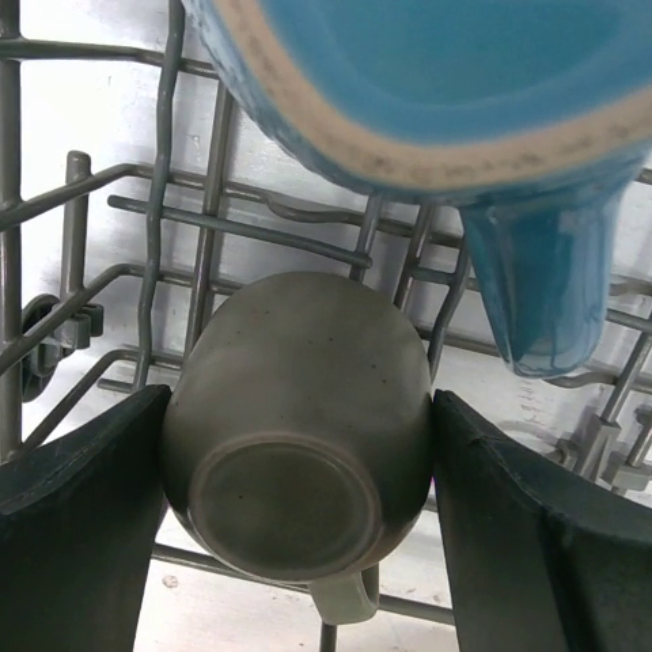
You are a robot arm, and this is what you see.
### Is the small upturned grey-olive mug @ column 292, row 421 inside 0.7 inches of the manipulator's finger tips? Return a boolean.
False

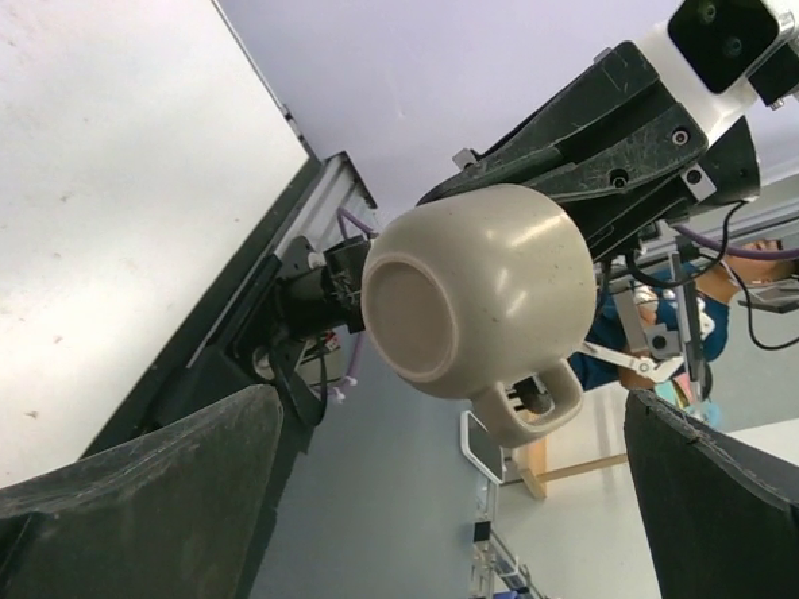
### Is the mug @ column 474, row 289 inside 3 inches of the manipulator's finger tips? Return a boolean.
True

